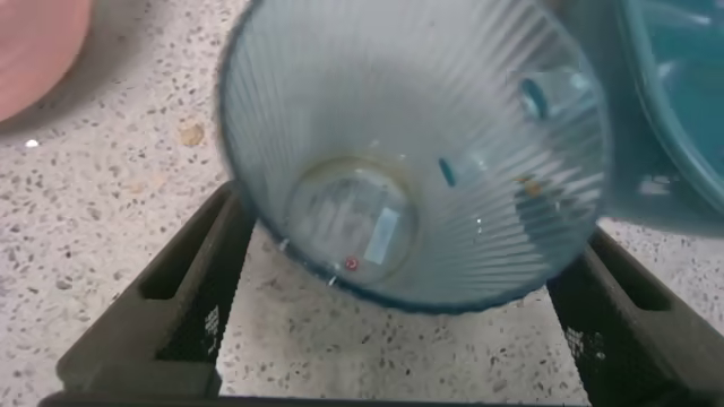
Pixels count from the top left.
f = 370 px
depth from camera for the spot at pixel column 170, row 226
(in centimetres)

Approx. 16.0cm.

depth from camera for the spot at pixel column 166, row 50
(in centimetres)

Approx. 18.3cm.

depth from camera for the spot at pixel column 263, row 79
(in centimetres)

Approx. 9.0cm.

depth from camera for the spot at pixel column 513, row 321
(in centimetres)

Approx. 17.6cm.

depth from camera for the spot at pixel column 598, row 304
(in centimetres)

Approx. 8.3cm.

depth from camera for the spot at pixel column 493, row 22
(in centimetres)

Approx. 9.6cm.

